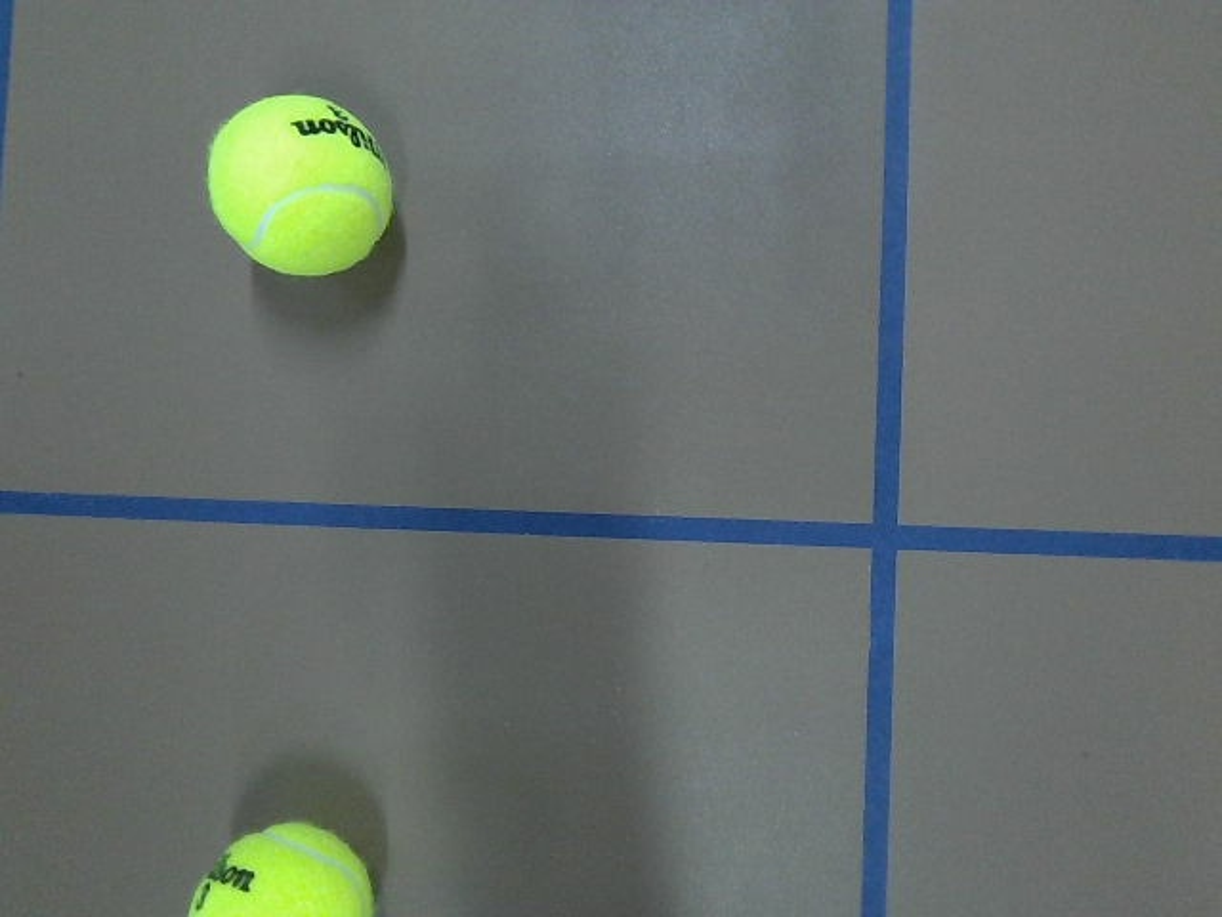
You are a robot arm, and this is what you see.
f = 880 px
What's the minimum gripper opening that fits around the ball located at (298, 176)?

Around 67 mm across.

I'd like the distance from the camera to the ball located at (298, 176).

Approximately 324 mm.

